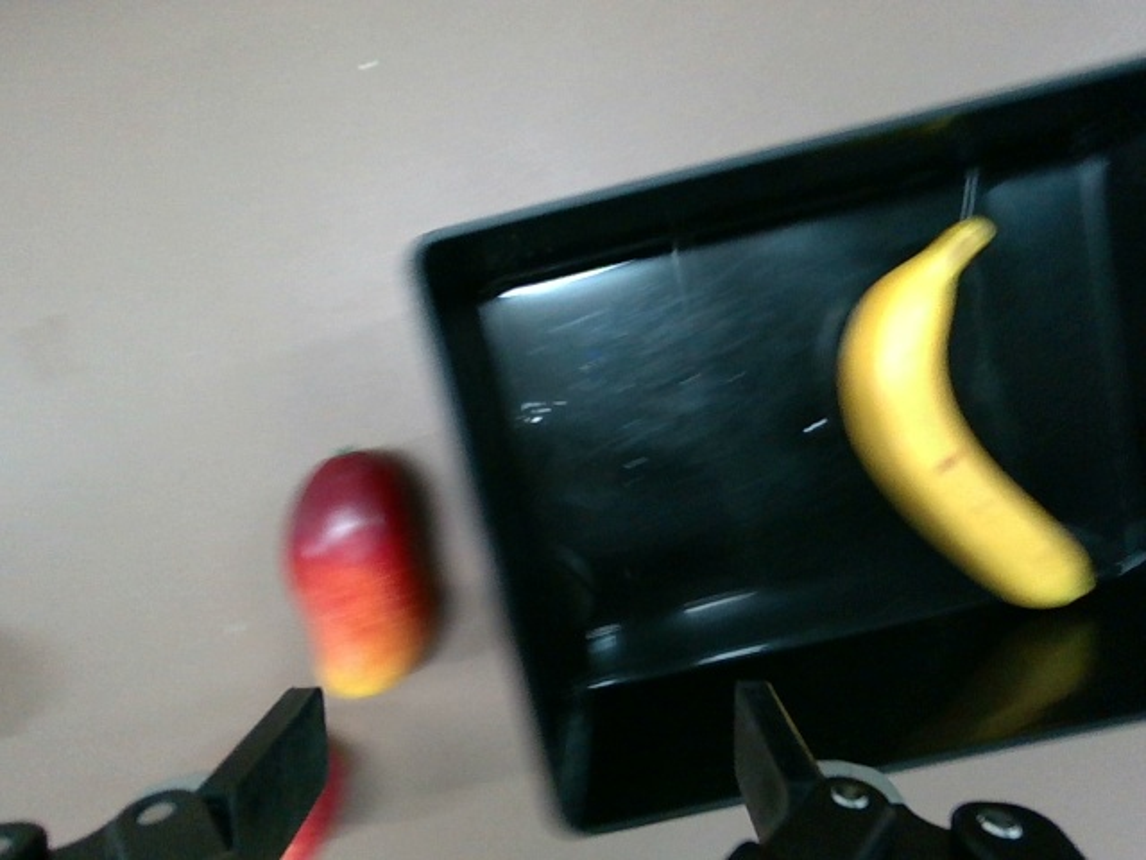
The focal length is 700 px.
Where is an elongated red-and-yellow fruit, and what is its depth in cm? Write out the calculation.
Pixel: (362, 574)
Edge pixels: (333, 457), (390, 686)
Apparent span = sqrt((390 - 333)^2 + (686 - 457)^2) = 236 px
True span ≈ 11.4 cm
Depth = focal length * true span / apparent span = 700 * 11.4 / 236 = 33.8 cm
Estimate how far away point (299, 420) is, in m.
0.355
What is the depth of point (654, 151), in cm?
33.4
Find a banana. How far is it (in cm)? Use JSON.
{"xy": [940, 459], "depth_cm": 31.3}
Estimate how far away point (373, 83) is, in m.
0.331
